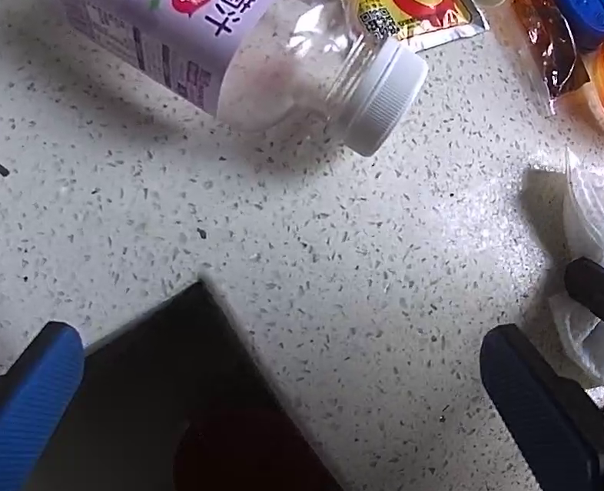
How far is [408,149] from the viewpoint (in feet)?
0.584

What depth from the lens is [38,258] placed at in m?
0.142

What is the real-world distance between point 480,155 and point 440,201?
0.031 meters

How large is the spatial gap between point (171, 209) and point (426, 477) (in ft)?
0.439

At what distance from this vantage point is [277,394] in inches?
6.15

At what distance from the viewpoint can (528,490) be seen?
162 millimetres

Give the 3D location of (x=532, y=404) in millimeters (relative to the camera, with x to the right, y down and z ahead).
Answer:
(49, 35, 87)

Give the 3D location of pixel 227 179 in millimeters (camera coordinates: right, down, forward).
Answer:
(-26, -23, 162)

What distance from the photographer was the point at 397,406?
0.517 ft

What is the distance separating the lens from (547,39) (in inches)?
7.77

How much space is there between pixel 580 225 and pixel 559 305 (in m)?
0.035

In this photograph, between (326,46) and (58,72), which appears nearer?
(326,46)

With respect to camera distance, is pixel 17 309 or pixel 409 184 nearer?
pixel 17 309

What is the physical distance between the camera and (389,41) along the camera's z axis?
0.445ft

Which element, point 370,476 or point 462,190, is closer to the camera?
point 370,476

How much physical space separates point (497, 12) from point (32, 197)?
0.227m

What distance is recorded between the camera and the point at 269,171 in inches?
6.55

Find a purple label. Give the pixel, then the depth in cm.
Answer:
(210, 9), 11.7 cm
